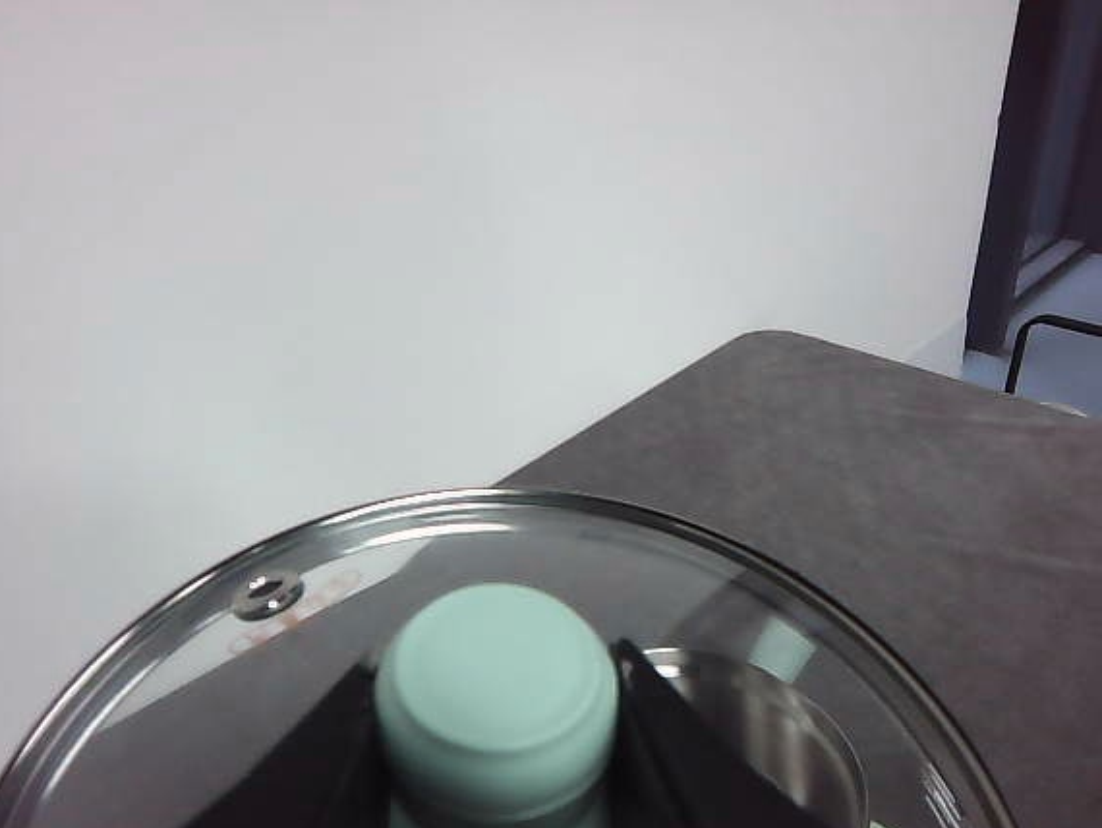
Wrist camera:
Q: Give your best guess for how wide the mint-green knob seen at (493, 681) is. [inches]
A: Approximately 1.1 inches
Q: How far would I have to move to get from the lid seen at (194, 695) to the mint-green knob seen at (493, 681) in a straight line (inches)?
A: Approximately 3.0 inches
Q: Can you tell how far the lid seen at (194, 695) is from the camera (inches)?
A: Approximately 6.2 inches
